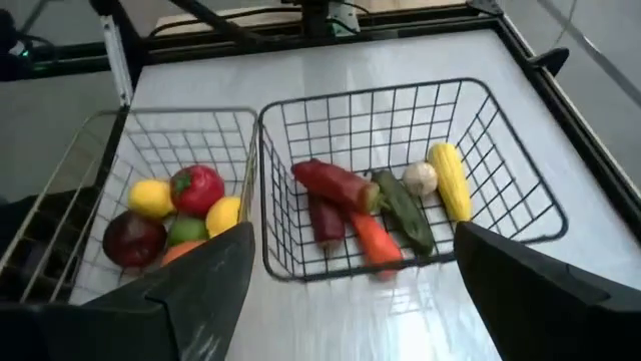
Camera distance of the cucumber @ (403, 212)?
41.2 centimetres
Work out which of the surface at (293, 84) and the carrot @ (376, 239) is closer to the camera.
the carrot @ (376, 239)
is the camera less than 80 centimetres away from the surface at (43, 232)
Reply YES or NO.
YES
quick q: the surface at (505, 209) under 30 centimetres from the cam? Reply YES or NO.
NO
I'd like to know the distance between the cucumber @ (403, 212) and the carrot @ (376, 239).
5.4 centimetres
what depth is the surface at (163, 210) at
42.1 centimetres
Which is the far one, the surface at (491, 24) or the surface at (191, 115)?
the surface at (491, 24)
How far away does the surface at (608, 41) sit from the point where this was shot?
199.5 centimetres
